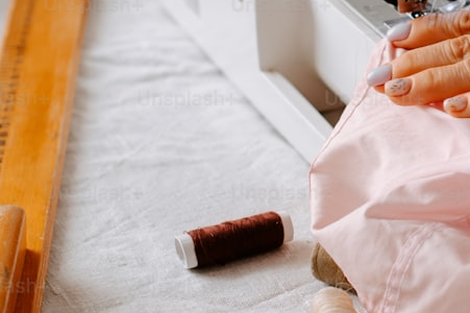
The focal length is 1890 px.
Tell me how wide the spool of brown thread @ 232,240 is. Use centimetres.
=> 1.9 cm
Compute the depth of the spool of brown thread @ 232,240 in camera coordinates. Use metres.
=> 0.925 m
